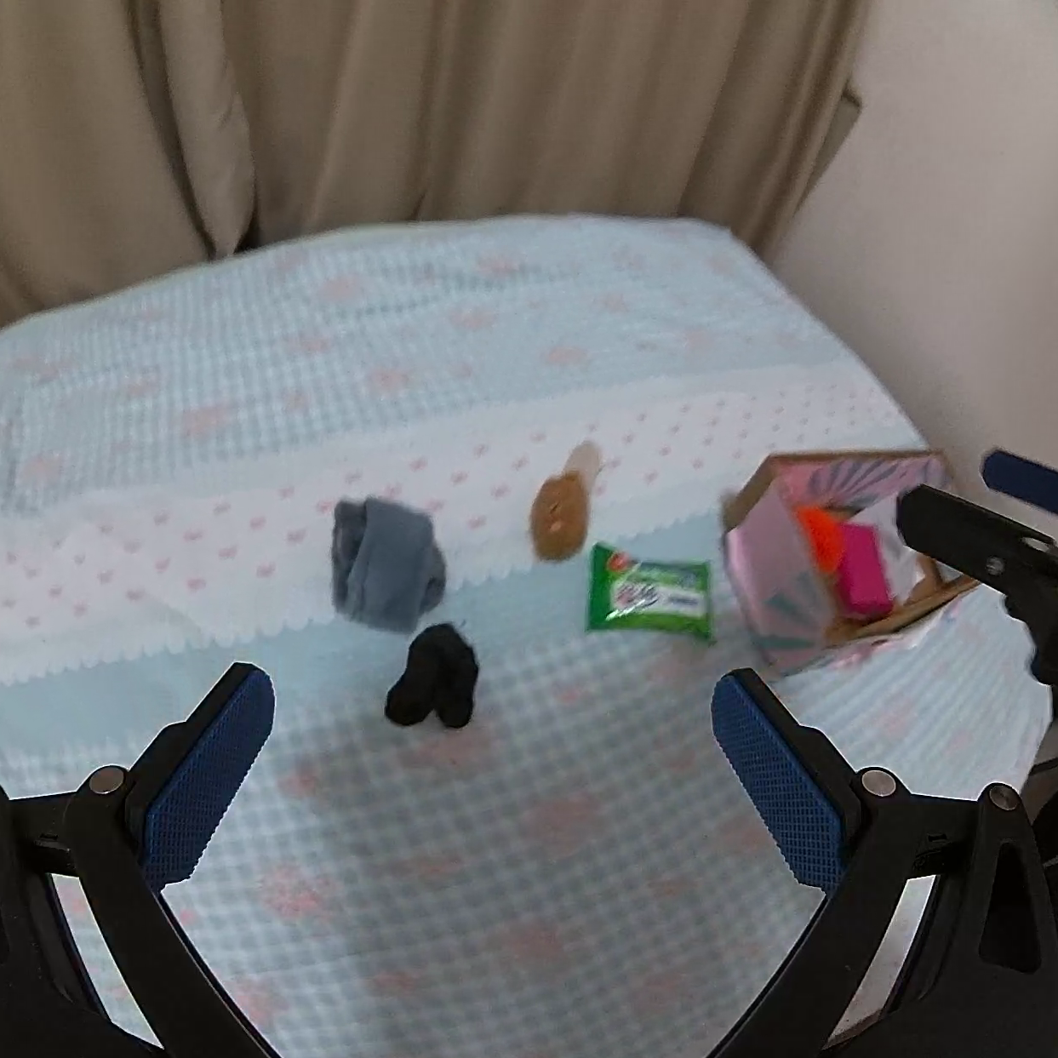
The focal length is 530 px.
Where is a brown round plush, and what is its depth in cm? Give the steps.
Location: (563, 501)
Edges: (559, 475), (559, 560)
Apparent span = 560 - 475 = 85 px
Physical span: about 7.3 cm
Distance = focal length * physical span / apparent span = 530 * 7.3 / 85 = 45.5 cm
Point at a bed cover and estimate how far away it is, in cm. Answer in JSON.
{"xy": [539, 905], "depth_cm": 29.7}
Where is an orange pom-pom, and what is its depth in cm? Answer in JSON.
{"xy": [823, 528], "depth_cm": 42.8}
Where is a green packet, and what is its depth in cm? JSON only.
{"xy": [633, 593], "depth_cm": 41.5}
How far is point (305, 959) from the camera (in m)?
0.250
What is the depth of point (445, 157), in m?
0.704
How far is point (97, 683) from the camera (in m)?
0.328
